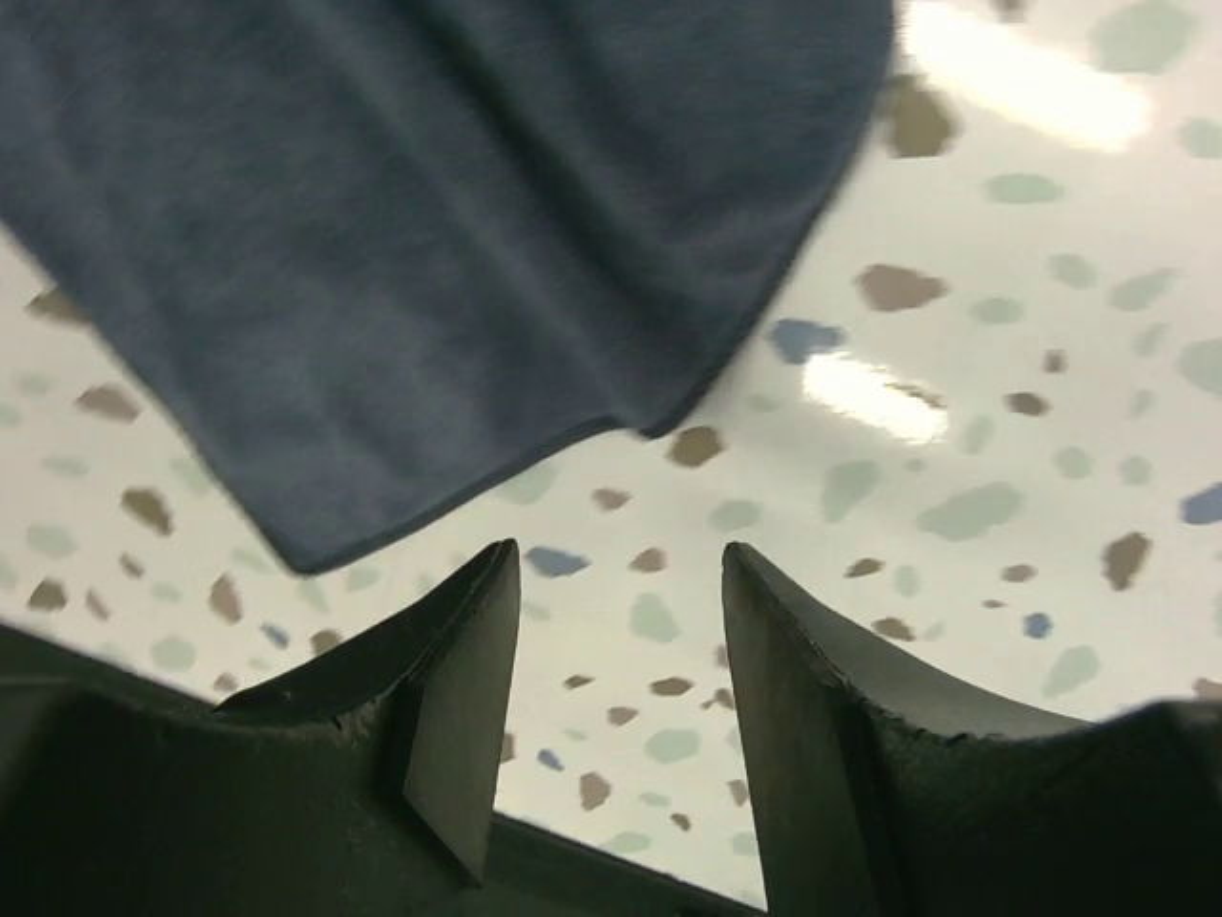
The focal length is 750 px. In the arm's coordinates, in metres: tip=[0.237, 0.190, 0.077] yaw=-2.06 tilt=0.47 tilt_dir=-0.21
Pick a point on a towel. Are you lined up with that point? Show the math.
Towel: pixel (405, 247)
Spot straight below the gripper: (656, 430)
Offset right in the image ≈ -0.067 m
Offset up in the image ≈ 0.049 m
Image right, in the arm's axes = (cos(yaw), sin(yaw)) = (cos(-2.06), sin(-2.06)) = (-0.470, -0.883)
Image up, in the arm's axes = (-sin(yaw), cos(yaw)) = (0.883, -0.470)
Move = offset right × image right + offset up × image up = -0.067 × (-0.470, -0.883) + 0.049 × (0.883, -0.470) = (0.075, 0.036) m
Target = tip + move = (0.237, 0.190) + (0.075, 0.036) = (0.312, 0.226) m
Length of the move = √(0.075² + 0.036²) = 0.083 m
Lined up (within 0.02 m)? 0.083 ≥ 0.02, so no
